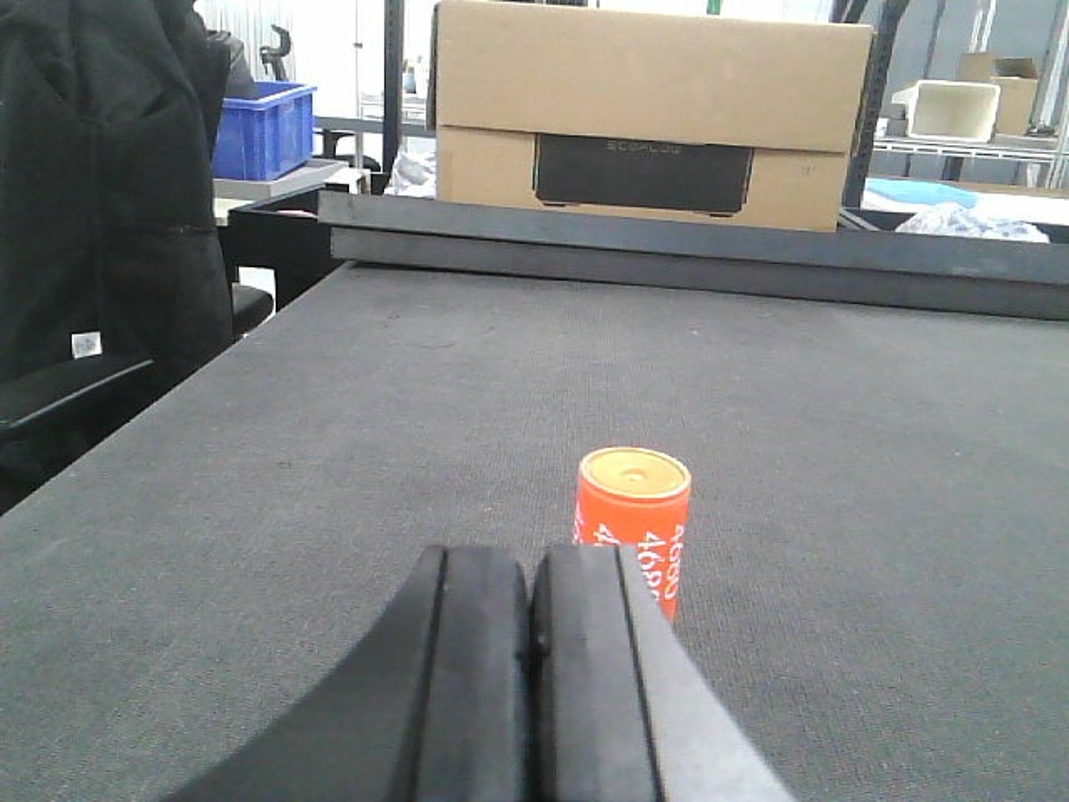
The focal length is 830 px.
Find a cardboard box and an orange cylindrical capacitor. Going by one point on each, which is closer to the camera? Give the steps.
Cardboard box: pixel (652, 109), depth ≈ 93.6 cm
Orange cylindrical capacitor: pixel (633, 528), depth ≈ 32.5 cm
Depths: 32.5 < 93.6
Closer to the camera: orange cylindrical capacitor
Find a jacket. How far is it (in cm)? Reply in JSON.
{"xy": [102, 216], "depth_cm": 92.0}
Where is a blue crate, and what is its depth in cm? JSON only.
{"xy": [263, 127], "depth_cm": 138.4}
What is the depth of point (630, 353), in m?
0.734
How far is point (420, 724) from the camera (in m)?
0.075
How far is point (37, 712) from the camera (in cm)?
30.4
